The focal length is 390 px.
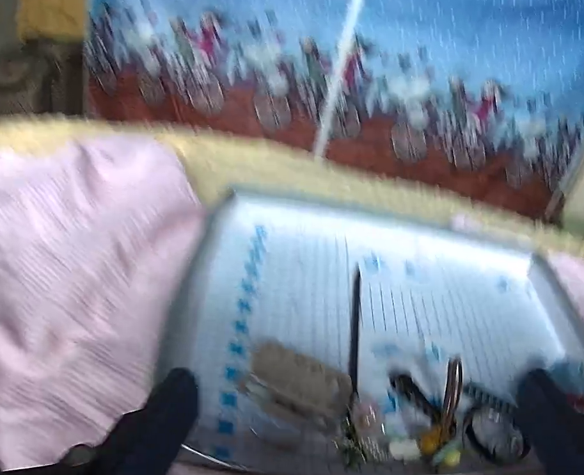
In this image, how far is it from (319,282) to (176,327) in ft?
0.432

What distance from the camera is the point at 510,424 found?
0.235 metres

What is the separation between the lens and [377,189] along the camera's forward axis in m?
0.498

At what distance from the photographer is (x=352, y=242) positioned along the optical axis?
1.238 ft

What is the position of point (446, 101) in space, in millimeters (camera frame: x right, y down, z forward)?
(381, -353, 904)

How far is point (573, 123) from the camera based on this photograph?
2.967ft

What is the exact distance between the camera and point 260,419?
0.735 ft

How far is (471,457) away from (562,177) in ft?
3.758

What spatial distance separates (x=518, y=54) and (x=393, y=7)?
0.340 meters

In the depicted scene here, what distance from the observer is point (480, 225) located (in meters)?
0.424

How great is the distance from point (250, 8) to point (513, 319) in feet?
2.936

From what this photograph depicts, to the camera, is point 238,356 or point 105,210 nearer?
point 238,356

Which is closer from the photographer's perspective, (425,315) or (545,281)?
(425,315)

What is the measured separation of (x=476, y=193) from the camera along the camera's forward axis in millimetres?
1042

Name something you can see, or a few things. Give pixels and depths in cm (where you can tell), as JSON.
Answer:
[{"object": "brown wire bracelet", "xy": [453, 380]}, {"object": "black ring", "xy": [492, 434]}, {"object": "black stick", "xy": [355, 322], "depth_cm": 29.8}, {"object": "grey tray", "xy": [188, 296], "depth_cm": 26.7}, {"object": "tan comb clip", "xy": [295, 383], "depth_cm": 19.5}]

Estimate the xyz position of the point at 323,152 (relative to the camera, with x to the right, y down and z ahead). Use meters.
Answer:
(0.083, -0.232, 1.050)

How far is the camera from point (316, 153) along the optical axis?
1.056m

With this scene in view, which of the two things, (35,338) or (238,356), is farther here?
(238,356)
